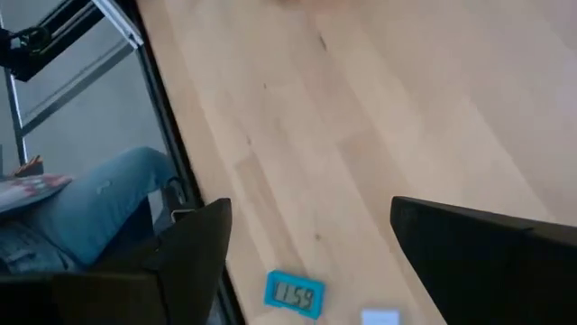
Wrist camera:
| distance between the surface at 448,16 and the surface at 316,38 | 14.7 centimeters. |
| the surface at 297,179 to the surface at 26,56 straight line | 56.8 centimeters. |
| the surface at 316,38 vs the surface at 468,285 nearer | The surface at 468,285. |
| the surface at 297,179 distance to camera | 34.8 centimeters. |
